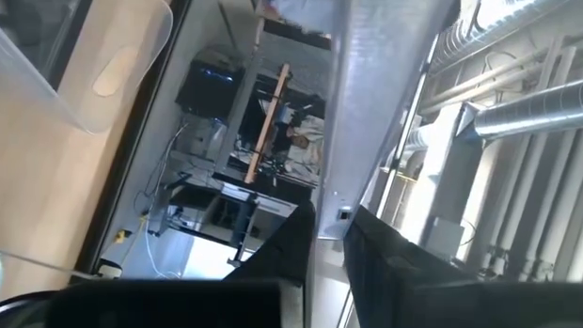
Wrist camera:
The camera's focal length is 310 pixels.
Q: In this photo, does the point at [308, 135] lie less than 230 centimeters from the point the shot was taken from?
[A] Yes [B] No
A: B
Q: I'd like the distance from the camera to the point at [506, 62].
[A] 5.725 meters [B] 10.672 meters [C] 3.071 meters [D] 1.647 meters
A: C
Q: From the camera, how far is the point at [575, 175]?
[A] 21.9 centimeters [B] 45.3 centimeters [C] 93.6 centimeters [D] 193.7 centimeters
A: D
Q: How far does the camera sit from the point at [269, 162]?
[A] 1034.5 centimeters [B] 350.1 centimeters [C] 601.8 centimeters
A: B
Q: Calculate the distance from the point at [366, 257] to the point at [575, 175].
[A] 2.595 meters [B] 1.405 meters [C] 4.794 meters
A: A
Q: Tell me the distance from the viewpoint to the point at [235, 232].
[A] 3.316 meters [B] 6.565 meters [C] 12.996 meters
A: A
